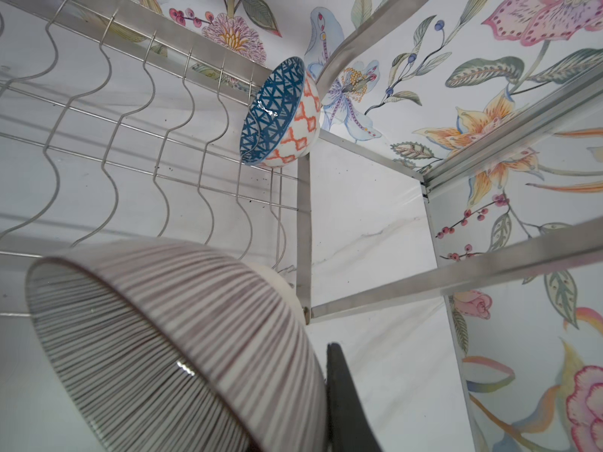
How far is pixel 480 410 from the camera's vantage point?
424mm

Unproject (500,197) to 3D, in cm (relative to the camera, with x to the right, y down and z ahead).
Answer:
(36.5, -5.0, 44.7)

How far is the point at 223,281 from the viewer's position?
6.6 cm

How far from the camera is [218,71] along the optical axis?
0.310 m

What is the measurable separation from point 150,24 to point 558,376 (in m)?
0.662

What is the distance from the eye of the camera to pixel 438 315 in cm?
40.6

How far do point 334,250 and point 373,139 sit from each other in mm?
257

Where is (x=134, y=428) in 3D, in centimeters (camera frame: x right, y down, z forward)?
(-6.9, 7.8, 11.0)

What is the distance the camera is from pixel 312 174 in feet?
1.252

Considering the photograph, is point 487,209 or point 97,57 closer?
point 97,57

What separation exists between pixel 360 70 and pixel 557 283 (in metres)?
0.419

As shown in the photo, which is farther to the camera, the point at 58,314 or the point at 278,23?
the point at 278,23

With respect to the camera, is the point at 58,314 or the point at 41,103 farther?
the point at 41,103

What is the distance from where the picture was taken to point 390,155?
520 mm

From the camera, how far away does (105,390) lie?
11.0cm

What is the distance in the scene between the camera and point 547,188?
388 millimetres

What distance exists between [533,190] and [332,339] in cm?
40.7

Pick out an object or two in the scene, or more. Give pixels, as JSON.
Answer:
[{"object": "purple-grey striped bowl", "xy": [176, 344]}]
